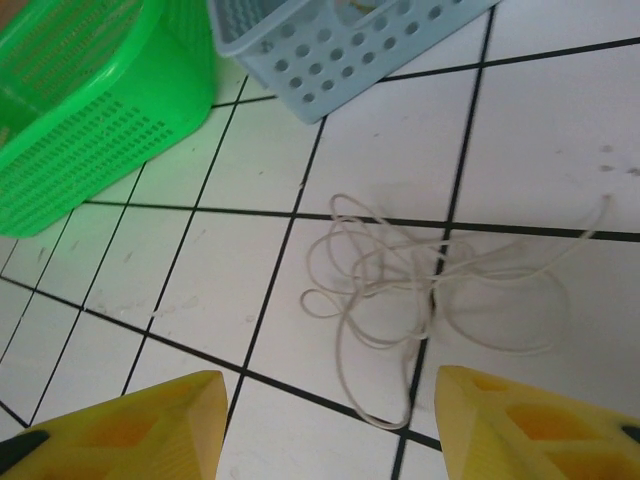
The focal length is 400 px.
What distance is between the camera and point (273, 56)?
21.9 cm

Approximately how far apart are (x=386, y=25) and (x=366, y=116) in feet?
0.17

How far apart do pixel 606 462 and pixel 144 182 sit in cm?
38.0

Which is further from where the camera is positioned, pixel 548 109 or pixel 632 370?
pixel 548 109

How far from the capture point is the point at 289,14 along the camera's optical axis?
0.19 metres

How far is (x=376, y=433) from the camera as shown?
0.18 meters

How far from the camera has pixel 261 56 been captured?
0.22 meters

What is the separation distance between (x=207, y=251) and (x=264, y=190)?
61 millimetres

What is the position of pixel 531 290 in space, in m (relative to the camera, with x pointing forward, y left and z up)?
(0.169, -0.091, -0.020)

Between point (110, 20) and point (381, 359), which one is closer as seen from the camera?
point (381, 359)

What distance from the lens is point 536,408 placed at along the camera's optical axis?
7.0cm

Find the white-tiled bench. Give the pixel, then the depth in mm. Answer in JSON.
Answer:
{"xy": [560, 131], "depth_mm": 187}

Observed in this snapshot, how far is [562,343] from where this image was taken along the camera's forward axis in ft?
0.51

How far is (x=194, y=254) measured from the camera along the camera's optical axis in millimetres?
291

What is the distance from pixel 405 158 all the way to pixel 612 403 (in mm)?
148

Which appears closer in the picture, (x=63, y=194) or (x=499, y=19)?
(x=499, y=19)

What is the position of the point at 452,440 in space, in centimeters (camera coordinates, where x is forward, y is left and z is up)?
(8.3, -2.8, -4.1)

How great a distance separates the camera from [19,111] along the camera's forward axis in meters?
0.51
